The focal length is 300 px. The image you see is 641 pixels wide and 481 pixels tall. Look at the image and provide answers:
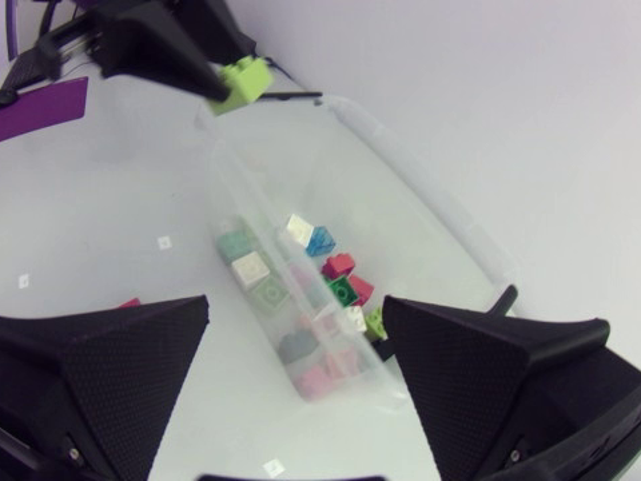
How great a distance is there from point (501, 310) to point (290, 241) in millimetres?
151

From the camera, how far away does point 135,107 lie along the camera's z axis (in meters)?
0.50

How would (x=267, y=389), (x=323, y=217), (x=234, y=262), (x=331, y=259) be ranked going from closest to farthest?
(x=267, y=389), (x=234, y=262), (x=331, y=259), (x=323, y=217)

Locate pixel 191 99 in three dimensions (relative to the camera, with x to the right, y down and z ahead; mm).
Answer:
(-279, -308, 571)

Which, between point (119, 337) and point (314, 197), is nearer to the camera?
point (119, 337)

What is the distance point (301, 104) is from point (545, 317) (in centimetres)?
52.7

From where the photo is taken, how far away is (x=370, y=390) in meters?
0.13

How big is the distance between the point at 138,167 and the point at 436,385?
0.48 meters

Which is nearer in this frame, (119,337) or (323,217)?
(119,337)

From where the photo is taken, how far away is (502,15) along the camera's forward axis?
33.3cm

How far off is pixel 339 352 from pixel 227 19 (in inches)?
8.13

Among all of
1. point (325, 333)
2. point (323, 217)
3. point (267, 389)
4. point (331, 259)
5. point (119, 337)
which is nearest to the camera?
point (119, 337)

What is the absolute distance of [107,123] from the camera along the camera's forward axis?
0.44 meters

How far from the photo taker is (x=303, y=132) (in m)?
0.33

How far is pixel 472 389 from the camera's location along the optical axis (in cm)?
5.6

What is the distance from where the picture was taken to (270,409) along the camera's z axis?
0.26 m

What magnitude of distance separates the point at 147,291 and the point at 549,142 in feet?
1.95

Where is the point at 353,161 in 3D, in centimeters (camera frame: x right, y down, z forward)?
(3.9, -9.2, 34.3)

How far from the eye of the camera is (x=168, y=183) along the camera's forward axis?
0.40m

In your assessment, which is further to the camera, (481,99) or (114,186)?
(481,99)

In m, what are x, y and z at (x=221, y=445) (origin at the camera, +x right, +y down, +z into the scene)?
(-0.087, 0.190, 0.222)

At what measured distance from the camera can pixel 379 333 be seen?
327mm

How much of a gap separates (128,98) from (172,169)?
0.29 metres
